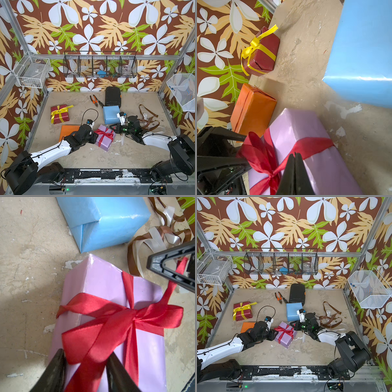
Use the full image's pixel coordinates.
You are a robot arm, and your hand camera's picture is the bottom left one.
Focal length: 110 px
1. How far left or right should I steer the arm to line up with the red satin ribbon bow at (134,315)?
right 4.6 cm
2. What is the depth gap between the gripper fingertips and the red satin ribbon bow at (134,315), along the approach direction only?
approximately 2.3 cm
